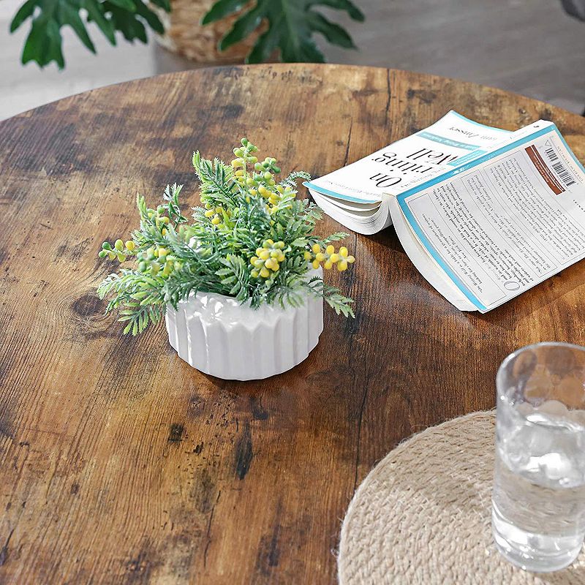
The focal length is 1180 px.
### If you measured straight from the green foliage @ column 225, row 246 to the white ceramic pot @ column 243, row 335 with a ruler, what would you get (centimeters)? Round it.
7 cm.

### I need the length of the yellow berry cluster @ column 330, row 257. Report lengths in centimeters. Round it.
4 cm.

### Longest side of the green foliage @ column 225, row 246 — how long (centimeters)? Round it.
19 cm.

### Need to know how long the white ceramic pot is before moving on. Report lengths in centimeters. Round it.
11 cm.

